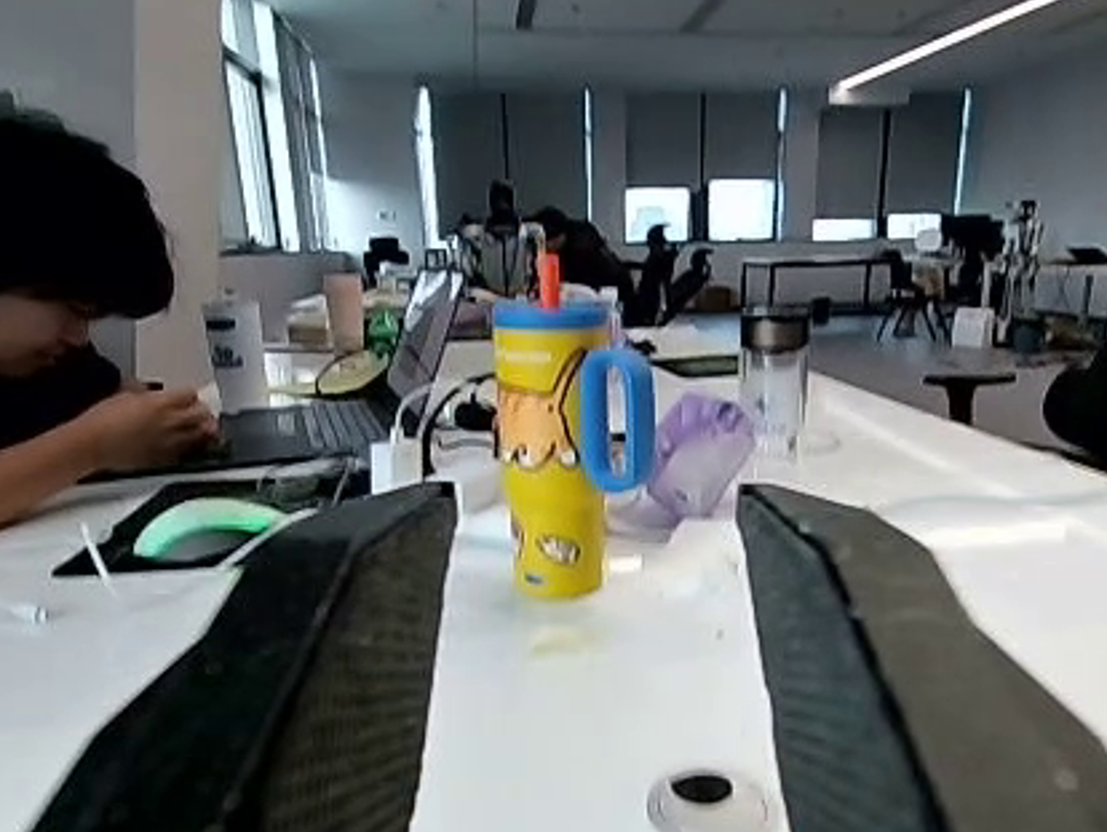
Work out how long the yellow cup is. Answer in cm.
21.1 cm
